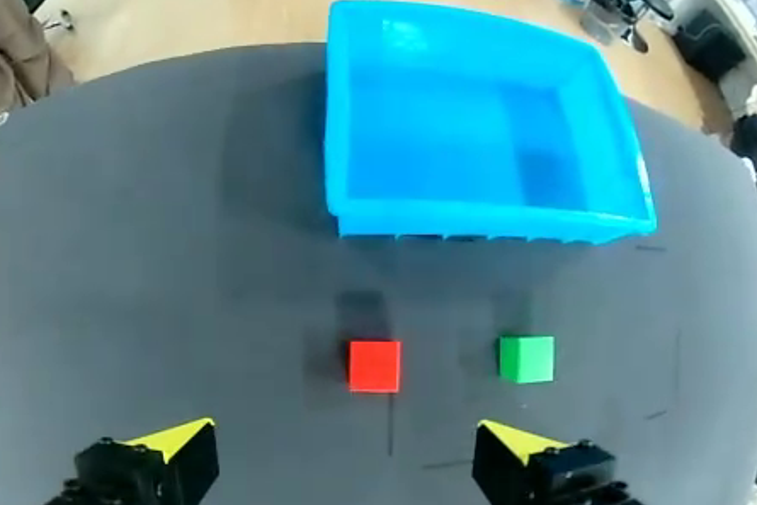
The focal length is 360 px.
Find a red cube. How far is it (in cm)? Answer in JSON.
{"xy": [371, 359], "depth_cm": 20.7}
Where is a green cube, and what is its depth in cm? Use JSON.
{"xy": [526, 356], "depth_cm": 20.7}
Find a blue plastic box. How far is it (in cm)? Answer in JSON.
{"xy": [477, 124], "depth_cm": 24.9}
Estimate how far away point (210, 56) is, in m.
0.261
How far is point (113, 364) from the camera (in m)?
0.225
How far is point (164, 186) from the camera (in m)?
0.243
